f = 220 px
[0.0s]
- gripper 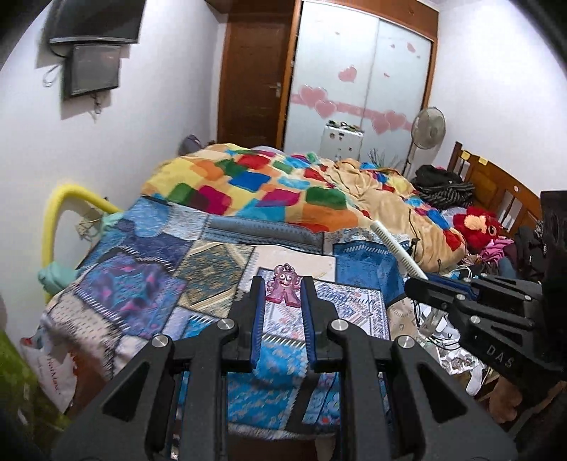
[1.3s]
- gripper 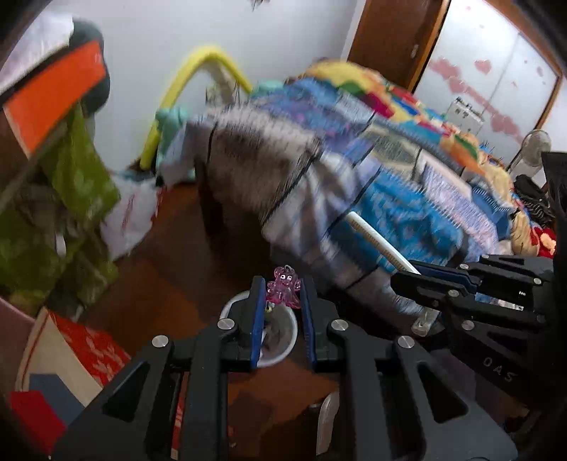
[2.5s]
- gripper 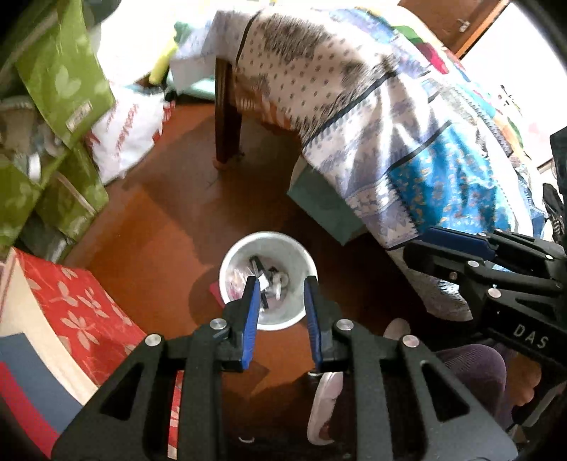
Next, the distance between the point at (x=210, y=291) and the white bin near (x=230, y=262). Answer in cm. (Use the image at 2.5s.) 19.2 centimeters.
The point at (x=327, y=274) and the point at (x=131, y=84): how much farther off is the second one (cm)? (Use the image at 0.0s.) 41.5 centimeters.
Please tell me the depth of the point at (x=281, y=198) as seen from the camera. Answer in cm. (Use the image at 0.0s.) 74.6 centimeters.
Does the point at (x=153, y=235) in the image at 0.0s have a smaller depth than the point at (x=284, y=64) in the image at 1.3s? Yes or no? Yes.
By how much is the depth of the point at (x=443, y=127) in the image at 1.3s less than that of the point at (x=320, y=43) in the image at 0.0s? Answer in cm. 68.2 centimeters.
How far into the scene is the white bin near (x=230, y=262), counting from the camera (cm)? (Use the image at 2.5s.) 39.9 centimeters.
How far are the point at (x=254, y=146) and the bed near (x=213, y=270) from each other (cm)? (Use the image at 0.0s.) 257.9 centimeters.
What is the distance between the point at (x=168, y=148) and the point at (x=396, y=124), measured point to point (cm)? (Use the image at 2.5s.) 66.5 centimeters.
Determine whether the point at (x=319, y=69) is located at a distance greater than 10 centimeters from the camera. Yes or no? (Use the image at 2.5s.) Yes.
